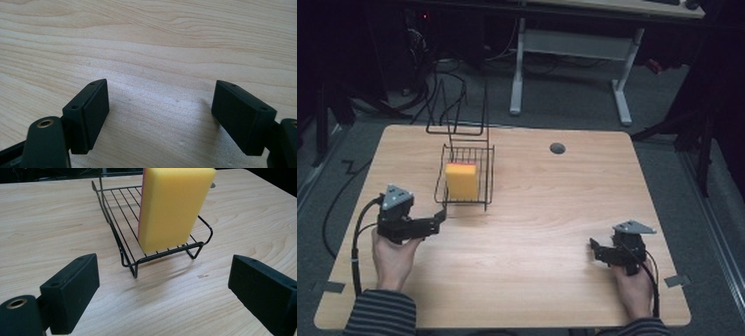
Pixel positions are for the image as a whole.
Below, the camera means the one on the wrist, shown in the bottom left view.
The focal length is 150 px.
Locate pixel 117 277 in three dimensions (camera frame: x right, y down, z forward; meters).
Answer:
(-0.046, 0.037, 0.222)

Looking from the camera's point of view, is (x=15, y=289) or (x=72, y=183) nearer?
(x=15, y=289)

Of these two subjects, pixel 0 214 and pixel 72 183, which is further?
pixel 72 183

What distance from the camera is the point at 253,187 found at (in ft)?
1.606

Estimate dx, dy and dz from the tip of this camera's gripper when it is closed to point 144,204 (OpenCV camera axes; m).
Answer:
(-0.014, -0.060, 0.055)

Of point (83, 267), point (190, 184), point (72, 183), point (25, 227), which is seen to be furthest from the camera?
point (72, 183)

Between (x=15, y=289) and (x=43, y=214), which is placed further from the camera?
(x=43, y=214)

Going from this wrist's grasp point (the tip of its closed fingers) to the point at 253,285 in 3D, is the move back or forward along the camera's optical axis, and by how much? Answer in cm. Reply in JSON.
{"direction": "back", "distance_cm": 3.6}

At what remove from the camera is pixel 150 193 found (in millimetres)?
149

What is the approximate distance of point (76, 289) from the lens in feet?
0.233

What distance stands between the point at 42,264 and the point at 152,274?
0.528 ft

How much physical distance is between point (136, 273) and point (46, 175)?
1.939 m

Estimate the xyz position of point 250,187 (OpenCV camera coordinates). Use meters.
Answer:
(0.328, -0.210, 0.486)

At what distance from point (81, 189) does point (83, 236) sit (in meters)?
0.157

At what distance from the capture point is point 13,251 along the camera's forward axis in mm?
227

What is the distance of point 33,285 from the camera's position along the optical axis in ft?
0.652

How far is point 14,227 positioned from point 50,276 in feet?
0.426

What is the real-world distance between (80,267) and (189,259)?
0.691 feet

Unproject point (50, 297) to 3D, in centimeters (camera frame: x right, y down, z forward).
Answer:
(-4.0, 1.8, 6.1)

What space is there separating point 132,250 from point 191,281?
0.107m

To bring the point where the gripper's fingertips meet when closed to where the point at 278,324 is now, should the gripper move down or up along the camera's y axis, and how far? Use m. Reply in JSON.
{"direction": "down", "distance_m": 0.024}

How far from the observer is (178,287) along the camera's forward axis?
0.732 ft

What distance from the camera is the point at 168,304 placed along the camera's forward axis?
20.5cm

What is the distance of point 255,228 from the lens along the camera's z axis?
34.1cm

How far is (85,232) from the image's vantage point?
0.270m

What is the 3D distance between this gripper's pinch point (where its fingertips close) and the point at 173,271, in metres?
0.132

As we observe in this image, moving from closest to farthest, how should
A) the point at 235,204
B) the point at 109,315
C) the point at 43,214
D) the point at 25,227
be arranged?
1. the point at 109,315
2. the point at 25,227
3. the point at 43,214
4. the point at 235,204
